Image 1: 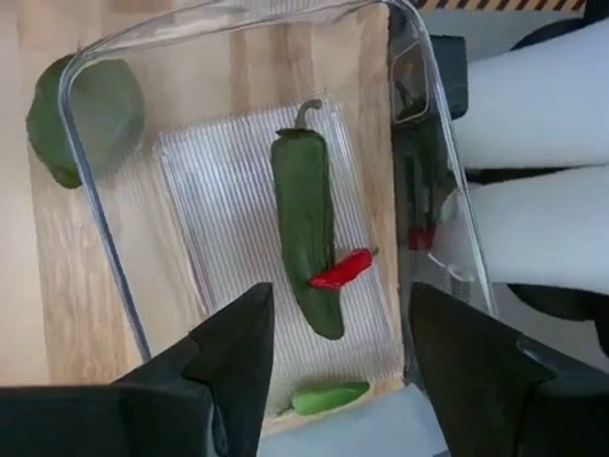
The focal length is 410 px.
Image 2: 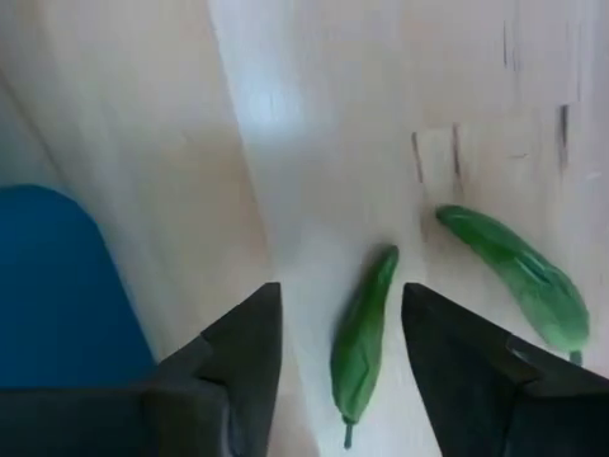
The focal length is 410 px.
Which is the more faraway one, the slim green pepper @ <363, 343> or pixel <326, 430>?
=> Pixel <326, 430> is more distant.
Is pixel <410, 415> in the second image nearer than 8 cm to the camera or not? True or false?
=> False
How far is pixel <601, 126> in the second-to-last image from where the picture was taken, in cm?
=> The camera is 51.9 cm from pixel <601, 126> in the second-to-last image.
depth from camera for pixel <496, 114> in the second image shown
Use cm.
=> I'd say 10.2 cm.
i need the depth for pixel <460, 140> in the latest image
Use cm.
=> Roughly 10.4 cm from the viewpoint.
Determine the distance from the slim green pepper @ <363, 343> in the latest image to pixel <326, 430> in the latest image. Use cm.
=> About 4.3 cm.
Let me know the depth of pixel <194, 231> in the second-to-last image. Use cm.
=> About 26.7 cm from the camera.
